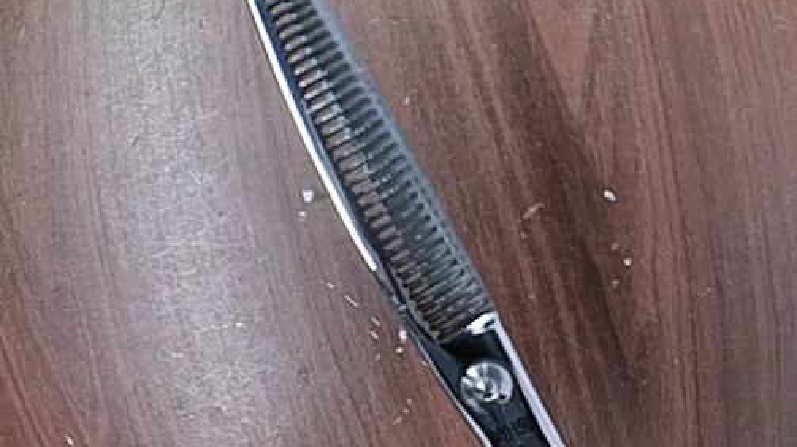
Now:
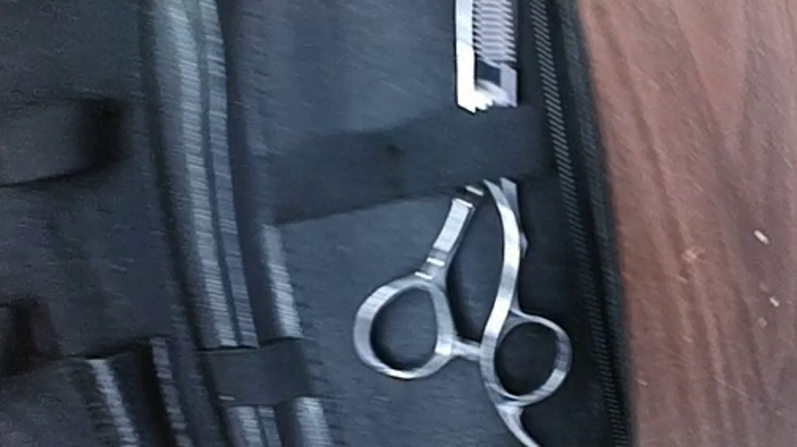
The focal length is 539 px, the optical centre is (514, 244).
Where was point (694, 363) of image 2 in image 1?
[542, 322]
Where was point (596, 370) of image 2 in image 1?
hidden
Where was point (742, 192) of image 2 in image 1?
[586, 150]
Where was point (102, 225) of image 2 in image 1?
out of view
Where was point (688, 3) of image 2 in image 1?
out of view
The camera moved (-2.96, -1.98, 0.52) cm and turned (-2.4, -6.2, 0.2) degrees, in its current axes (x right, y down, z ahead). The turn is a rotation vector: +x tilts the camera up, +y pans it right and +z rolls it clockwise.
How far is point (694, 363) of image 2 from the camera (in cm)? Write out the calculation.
Match in image 1: (542, 322)
Lens distortion: too large to triangulate
Estimated depth ≈ 15.7 cm
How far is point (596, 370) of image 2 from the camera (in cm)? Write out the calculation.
Match in image 1: hidden, so can't triangulate
Estimated depth ≈ 14.5 cm
